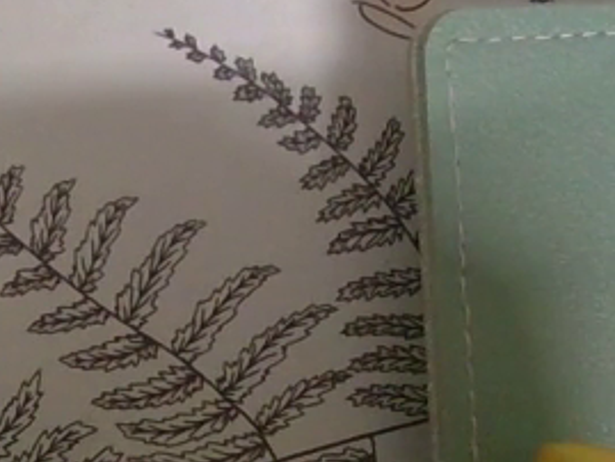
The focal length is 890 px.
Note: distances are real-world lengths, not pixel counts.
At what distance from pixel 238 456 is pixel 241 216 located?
2.7cm

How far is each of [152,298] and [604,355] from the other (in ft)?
0.165

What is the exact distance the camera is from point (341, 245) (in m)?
0.103

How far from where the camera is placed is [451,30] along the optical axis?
0.095 meters

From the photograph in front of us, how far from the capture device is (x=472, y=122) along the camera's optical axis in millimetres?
95

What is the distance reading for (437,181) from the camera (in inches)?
3.75

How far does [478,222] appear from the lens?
0.316 feet

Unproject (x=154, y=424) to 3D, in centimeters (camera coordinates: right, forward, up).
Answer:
(-1.7, 10.1, -2.2)

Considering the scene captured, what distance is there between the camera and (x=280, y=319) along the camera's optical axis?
0.337ft

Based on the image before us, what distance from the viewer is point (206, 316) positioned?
0.101 meters

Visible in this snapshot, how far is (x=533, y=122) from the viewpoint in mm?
97

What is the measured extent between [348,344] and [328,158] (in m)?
0.021

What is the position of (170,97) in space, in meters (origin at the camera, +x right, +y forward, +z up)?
(-0.015, 0.098, 0.015)

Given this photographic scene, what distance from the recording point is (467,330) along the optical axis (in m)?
0.097

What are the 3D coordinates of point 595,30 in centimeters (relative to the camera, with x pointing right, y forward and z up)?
(3.2, 9.9, 2.2)
